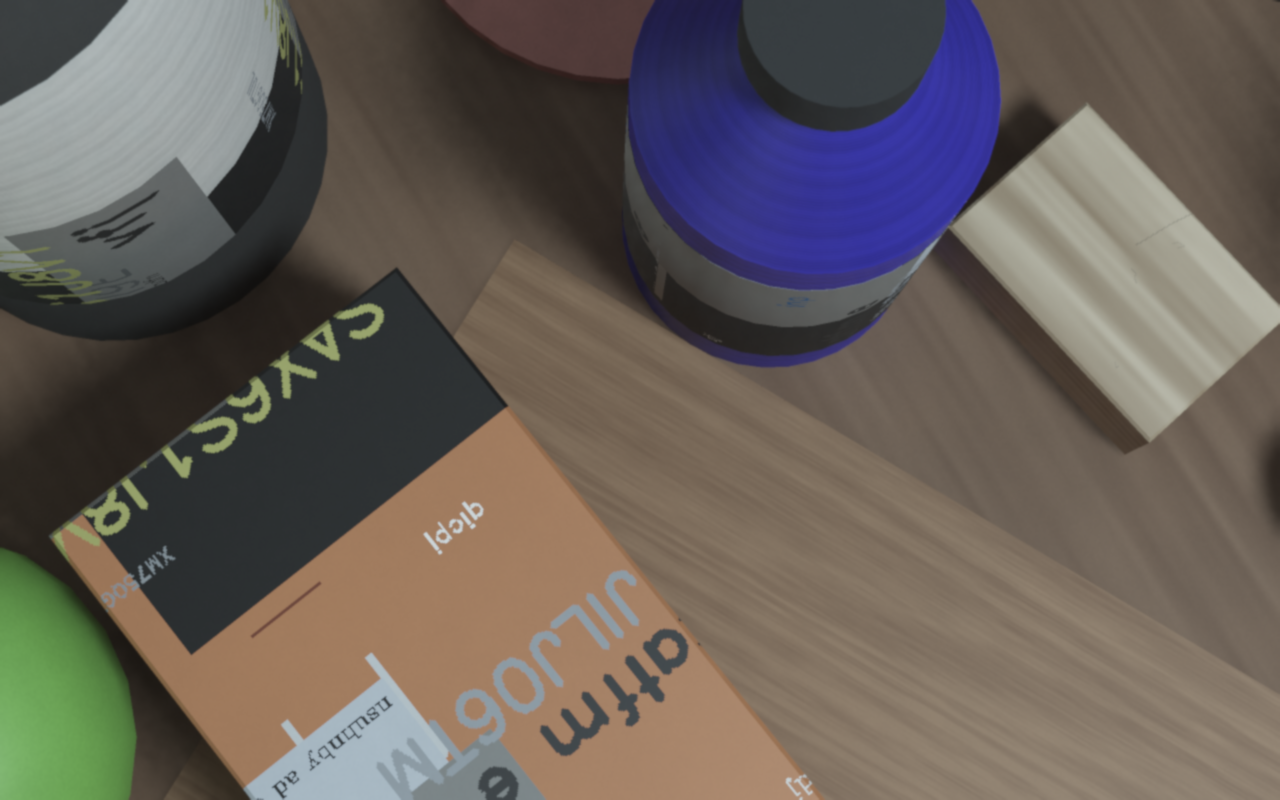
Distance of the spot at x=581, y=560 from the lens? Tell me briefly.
Roughly 366 mm.
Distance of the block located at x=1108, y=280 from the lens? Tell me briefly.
420 mm.
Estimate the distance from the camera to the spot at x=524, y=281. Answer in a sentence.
I'd estimate 439 mm.
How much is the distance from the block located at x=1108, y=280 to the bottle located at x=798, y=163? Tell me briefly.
approx 118 mm
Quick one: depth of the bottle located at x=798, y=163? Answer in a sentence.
The depth is 326 mm.
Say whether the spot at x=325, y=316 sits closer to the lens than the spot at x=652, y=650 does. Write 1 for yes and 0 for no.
0
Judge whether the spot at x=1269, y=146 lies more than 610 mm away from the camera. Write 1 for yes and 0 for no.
0
